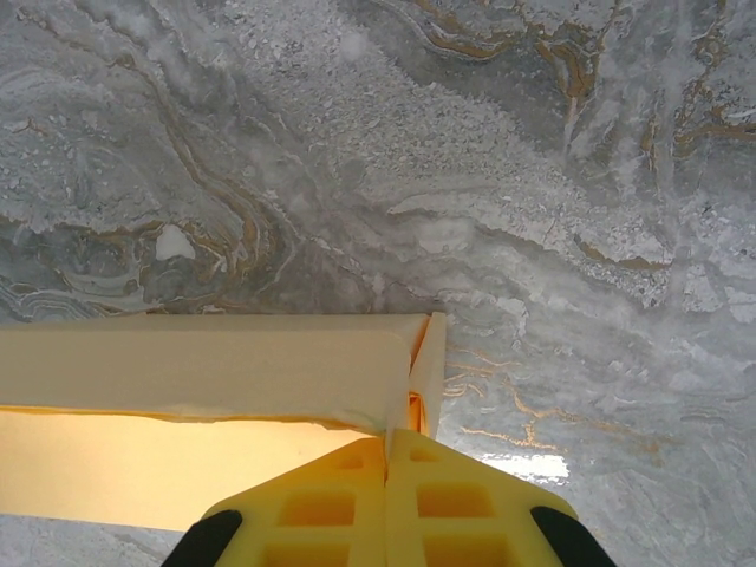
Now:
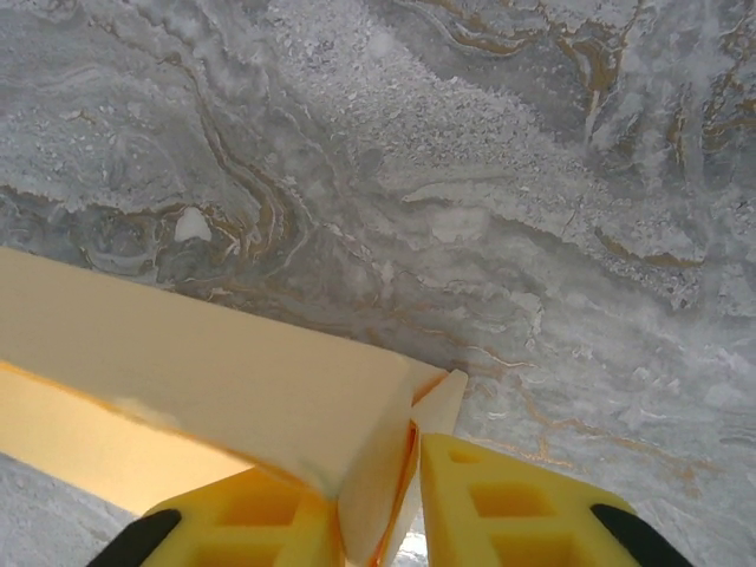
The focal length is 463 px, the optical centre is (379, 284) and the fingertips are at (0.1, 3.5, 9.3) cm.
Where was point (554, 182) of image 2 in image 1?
[535, 191]
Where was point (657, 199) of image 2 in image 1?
[631, 205]
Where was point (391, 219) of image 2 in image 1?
[378, 231]
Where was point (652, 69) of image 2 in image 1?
[628, 74]
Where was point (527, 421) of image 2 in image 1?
[515, 412]
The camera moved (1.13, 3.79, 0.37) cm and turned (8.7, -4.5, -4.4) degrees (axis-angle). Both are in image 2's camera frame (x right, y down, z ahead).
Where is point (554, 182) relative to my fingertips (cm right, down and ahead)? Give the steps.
In image 1: (535, 191)
Lens distortion: small
Corrected for the turn = (535, 191) rotated by (-8.7, 4.5, 4.4) degrees = (578, 274)
Parallax in y = 274 − 182 = 92 px
Pixels from centre = 274 − 284 = -10 px
Depth = (focal length × move down − pixels from centre × move ahead) ÷ parallax = (463 × 3.79 − (-10) × 0.37) ÷ 92 = (1754.77 − (-3.7)) ÷ 92 = 1758.47 ÷ 92 = 19.1 cm
Right of the camera = (x − centre x) × depth ÷ focal length = (554 − 379) × 19.1 ÷ 463 = 7.2 cm
Down from the camera = (y − centre y) × depth ÷ focal length = (182 − 284) × 19.1 ÷ 463 = -4.2 cm
Offset = (right, down, depth) − fingertips = (7.2, -4.2, 19.1) − (0.1, 3.5, 9.3) = (7.1, -7.7, 9.8) cm
Would closing now pinch that exact spot? no
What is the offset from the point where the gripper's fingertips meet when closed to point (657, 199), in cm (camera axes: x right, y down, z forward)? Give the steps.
In image 1: (631, 205)
Lens distortion: small
Corrected for the turn = (631, 205) rotated by (-8.7, 4.5, 4.4) degrees = (680, 296)
Parallax in y = 296 − 199 = 97 px
Pixels from centre = 296 − 284 = 12 px
Depth = (focal length × move down − pixels from centre × move ahead) ÷ parallax = (463 × 3.79 − 12 × 0.37) ÷ 97 = (1754.77 − 4.44) ÷ 97 = 1750.33 ÷ 97 = 18.0 cm
Right of the camera = (x − centre x) × depth ÷ focal length = (657 − 379) × 18.0 ÷ 463 = 10.8 cm
Down from the camera = (y − centre y) × depth ÷ focal length = (199 − 284) × 18.0 ÷ 463 = -3.3 cm
Offset = (right, down, depth) − fingertips = (10.8, -3.3, 18.0) − (0.1, 3.5, 9.3) = (10.7, -6.8, 8.7) cm
Would closing now pinch that exact spot? no
